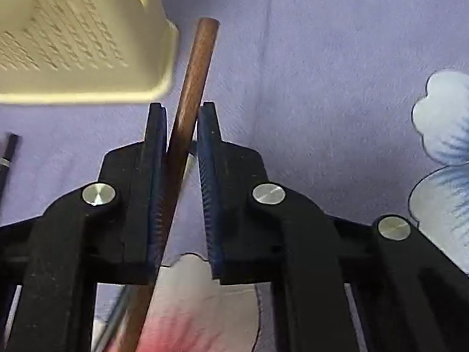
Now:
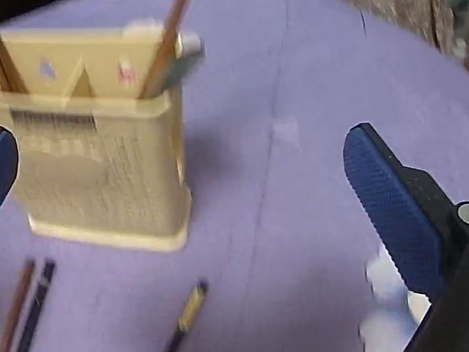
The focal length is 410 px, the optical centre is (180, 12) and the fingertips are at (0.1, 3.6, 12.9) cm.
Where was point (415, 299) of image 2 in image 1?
out of view
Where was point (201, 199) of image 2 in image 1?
[189, 35]
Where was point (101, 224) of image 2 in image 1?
[64, 79]
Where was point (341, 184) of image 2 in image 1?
out of view
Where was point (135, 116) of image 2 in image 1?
out of view
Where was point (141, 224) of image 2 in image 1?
[107, 68]
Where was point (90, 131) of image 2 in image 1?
out of view
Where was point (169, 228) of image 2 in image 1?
[145, 70]
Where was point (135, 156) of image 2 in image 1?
out of view
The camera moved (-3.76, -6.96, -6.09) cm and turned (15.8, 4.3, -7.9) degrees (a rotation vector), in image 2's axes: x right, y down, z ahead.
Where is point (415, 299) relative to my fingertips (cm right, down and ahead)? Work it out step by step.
In image 1: out of view, so can't triangulate
Estimated depth ≈ 20.1 cm
Right of the camera ≈ 16.7 cm
Down from the camera ≈ 20.4 cm
Offset = (right, down, depth) − fingertips = (16.7, 20.4, 20.1) − (0.1, 3.6, 12.9) = (16.6, 16.8, 7.2) cm
Between the fingers? no
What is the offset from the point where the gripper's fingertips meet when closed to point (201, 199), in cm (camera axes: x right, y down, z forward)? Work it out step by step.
In image 1: (189, 35)
Lens distortion: large, but it has little effect on this depth
Corrected for the turn = (189, 35) rotated by (-15.8, -4.3, 7.9) degrees = (146, 152)
Parallax in x = 146 − 201 = -55 px
Pixels from centre = 146 − 180 = -34 px
Depth = (focal length × move right − pixels from centre × move ahead) / parallax = (410 × (-3.76) − (-34) × (-6.09)) / (-55) = (-1541.6 − 207.06) / (-55) = -1748.66 / (-55) = 31.8 cm
Right of the camera ≈ 1.7 cm
Down from the camera ≈ 15.7 cm
Offset = (right, down, depth) − fingertips = (1.7, 15.7, 31.8) − (0.1, 3.6, 12.9) = (1.6, 12.1, 18.9) cm
Between the fingers? no
